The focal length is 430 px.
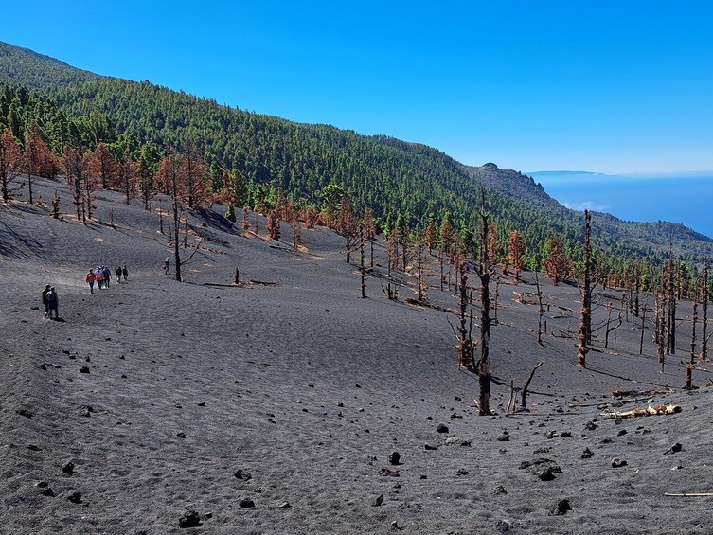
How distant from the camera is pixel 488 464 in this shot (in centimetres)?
1154

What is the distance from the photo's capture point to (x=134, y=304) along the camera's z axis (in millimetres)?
34820

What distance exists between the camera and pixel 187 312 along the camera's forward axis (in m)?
34.7

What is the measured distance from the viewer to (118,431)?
13.0 m

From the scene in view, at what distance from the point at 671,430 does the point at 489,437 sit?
552cm

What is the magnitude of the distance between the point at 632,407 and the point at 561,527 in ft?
39.6

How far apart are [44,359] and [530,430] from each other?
20.2 metres

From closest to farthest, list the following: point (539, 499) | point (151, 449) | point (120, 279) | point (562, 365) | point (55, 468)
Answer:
point (539, 499)
point (55, 468)
point (151, 449)
point (562, 365)
point (120, 279)

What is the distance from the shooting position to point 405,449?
14.1 metres

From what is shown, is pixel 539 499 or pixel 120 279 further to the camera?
pixel 120 279

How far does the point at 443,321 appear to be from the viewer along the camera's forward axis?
5271cm

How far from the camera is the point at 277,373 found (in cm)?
2505

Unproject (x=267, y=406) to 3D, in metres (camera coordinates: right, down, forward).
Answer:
(-3.87, 6.07, 18.58)

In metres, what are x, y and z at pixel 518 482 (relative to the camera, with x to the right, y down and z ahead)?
(3.70, 4.92, 9.71)

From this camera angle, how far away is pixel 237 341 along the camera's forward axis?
30.0m

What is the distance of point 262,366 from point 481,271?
14108 millimetres

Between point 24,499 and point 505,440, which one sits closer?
point 24,499

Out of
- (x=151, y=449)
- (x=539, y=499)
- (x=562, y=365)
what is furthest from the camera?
(x=562, y=365)

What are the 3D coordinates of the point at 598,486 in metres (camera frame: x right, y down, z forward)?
(4.95, 4.47, 8.66)

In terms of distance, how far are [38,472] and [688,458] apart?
14.4 meters

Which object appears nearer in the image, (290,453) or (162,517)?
(162,517)

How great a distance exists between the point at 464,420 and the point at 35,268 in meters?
54.4

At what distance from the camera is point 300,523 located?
328 inches
